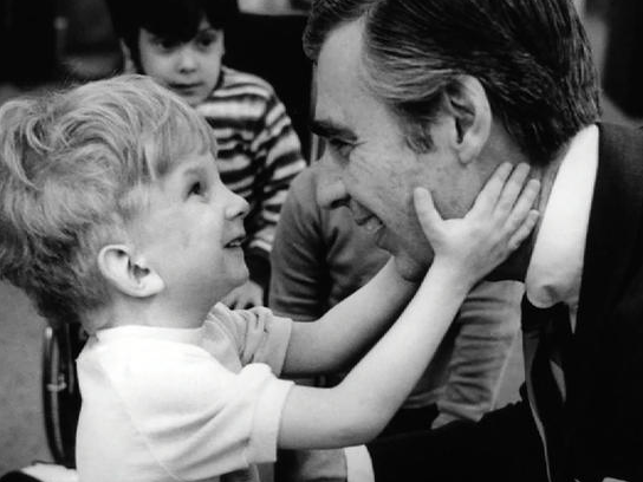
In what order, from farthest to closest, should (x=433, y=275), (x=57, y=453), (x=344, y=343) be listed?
(x=57, y=453) > (x=344, y=343) > (x=433, y=275)

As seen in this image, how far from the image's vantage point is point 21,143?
1.16 m

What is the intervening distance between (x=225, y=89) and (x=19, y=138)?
1005mm

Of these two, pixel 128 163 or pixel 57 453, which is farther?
pixel 57 453

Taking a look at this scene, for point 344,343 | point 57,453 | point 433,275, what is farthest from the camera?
point 57,453

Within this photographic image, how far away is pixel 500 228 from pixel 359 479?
44 cm

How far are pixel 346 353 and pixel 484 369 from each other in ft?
2.09

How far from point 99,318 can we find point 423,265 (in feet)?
1.15

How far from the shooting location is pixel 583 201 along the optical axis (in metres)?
1.14

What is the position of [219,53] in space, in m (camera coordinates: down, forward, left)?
(-0.35, 2.13, 0.19)

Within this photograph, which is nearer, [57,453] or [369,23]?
[369,23]

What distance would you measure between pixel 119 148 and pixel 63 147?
6cm

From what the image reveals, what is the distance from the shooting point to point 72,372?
5.90 ft

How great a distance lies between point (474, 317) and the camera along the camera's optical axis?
6.26 ft

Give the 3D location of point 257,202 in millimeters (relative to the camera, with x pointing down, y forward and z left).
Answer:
(-73, 2153, 122)

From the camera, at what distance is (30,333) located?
2912 mm

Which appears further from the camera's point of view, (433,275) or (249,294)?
(249,294)

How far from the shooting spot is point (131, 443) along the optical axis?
1.09 metres

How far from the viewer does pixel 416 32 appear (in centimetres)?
115

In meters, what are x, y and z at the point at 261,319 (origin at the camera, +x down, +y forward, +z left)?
(0.09, 1.28, 0.07)

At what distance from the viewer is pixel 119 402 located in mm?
1093

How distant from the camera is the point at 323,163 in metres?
1.42

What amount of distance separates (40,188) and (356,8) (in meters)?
0.37
